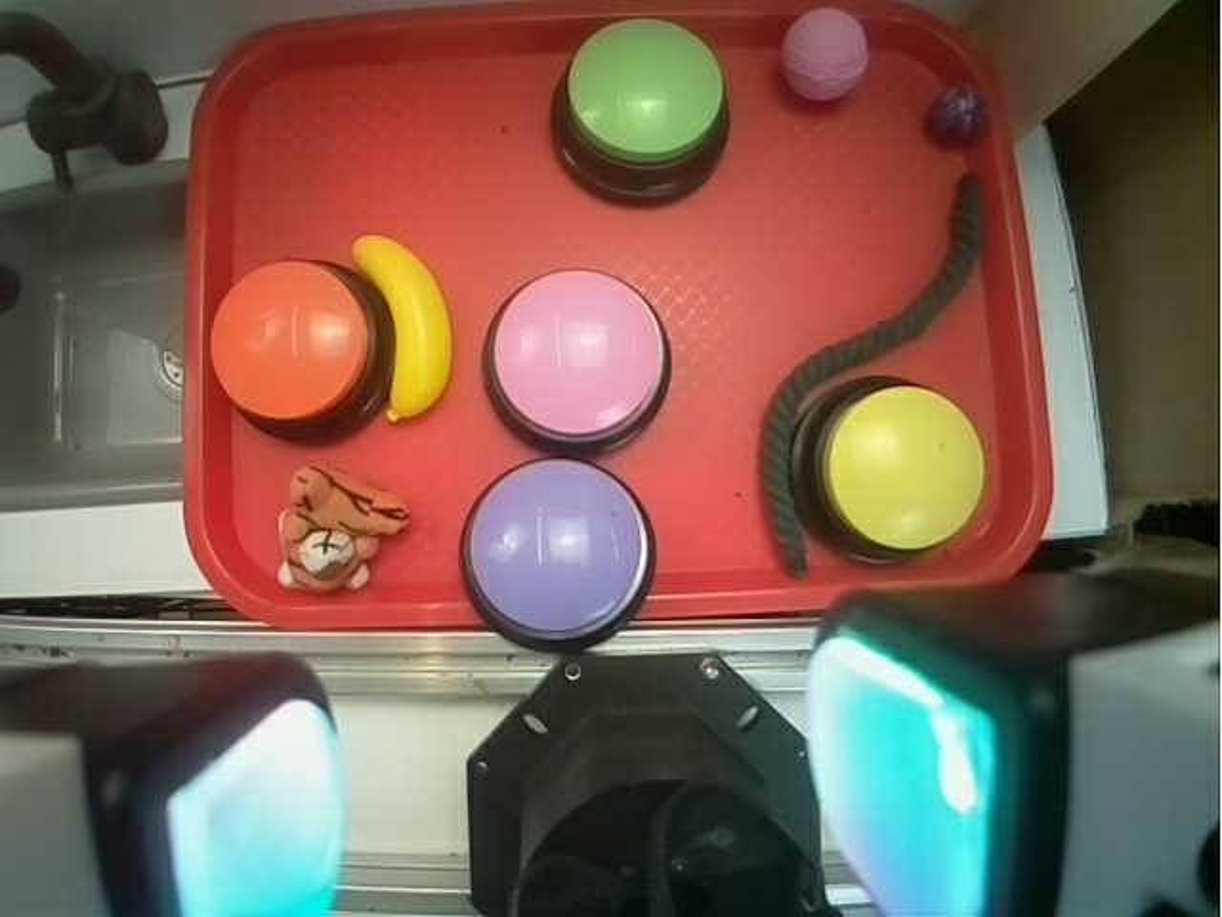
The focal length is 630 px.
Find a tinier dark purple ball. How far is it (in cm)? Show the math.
Position in the image: (957, 113)
Edges: (956, 86), (956, 144)
Span in pixels = 144 - 86 = 58 px
Real span ≈ 2.9 cm
Depth = focal length · real span / span in pixels = 630 · 2.9 / 58 = 31.5 cm
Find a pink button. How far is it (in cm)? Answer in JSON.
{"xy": [573, 354], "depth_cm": 29.2}
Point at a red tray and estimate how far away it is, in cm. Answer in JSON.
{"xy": [268, 153], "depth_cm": 33.1}
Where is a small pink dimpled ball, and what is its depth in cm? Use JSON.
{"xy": [825, 52], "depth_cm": 30.1}
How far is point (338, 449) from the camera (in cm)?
32.1
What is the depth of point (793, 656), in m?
0.31
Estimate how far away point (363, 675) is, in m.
0.32
